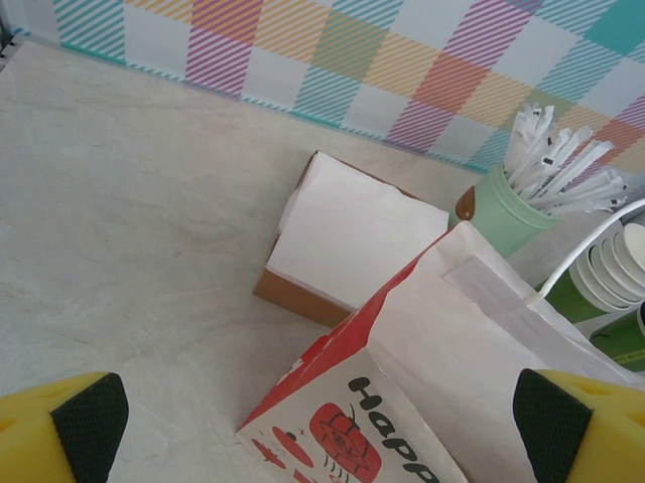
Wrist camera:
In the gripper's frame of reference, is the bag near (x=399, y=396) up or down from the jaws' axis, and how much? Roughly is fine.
From the hand camera's perspective, the bag is offset from the gripper centerline by 50 mm down.
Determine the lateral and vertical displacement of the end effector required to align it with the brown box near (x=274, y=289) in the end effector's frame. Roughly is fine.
The alignment correction needed for the brown box near (x=274, y=289) in gripper coordinates is 45 mm to the left and 160 mm down.
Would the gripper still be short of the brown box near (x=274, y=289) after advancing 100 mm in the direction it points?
yep
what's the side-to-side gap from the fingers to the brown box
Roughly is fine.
The left-right offset of the brown box with respect to the end effector is 45 mm to the left.
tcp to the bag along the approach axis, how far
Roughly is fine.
Along the gripper's pointing direction, the bag lies ahead of the fingertips by 45 mm.
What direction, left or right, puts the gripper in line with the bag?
The bag lies to the gripper's right.
